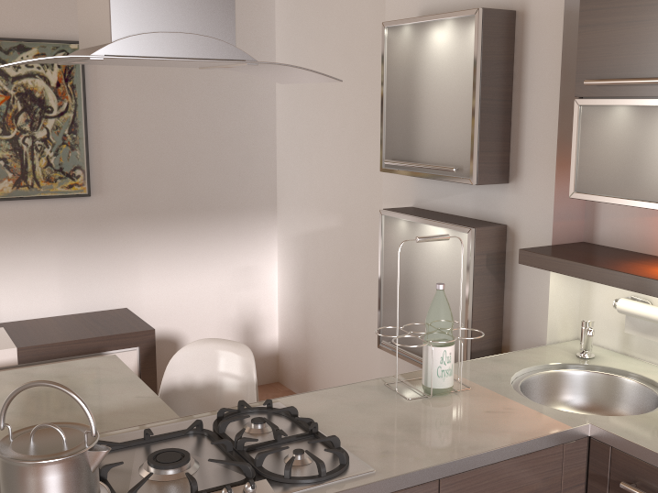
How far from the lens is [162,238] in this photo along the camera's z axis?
461 cm

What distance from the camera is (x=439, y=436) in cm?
203

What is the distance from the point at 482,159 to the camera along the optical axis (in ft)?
9.27

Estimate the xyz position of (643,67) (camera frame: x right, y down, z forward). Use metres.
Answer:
(0.85, -0.48, 2.16)

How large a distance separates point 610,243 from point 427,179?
0.87 m

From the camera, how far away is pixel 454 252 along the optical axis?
2957mm

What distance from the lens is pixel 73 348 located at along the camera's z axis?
391cm

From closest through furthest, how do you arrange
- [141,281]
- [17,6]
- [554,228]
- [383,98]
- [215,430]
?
[215,430], [554,228], [383,98], [17,6], [141,281]

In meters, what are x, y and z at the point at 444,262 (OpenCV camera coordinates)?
(0.43, 0.06, 3.01)

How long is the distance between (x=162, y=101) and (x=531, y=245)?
2.45 m

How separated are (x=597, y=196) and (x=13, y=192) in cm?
300

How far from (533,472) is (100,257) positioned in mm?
3033

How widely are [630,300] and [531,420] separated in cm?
67

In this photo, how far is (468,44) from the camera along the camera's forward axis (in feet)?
9.15

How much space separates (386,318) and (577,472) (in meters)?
1.37

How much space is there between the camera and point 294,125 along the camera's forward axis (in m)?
4.64

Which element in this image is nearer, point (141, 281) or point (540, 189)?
point (540, 189)

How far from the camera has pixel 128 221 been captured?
4.50m

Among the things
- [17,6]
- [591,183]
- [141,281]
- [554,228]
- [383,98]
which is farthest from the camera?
[141,281]

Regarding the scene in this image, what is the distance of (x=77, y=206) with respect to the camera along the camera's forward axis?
4351 millimetres

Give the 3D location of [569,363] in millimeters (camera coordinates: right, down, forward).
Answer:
(779, 378, 2608)

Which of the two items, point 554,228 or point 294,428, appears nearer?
point 294,428
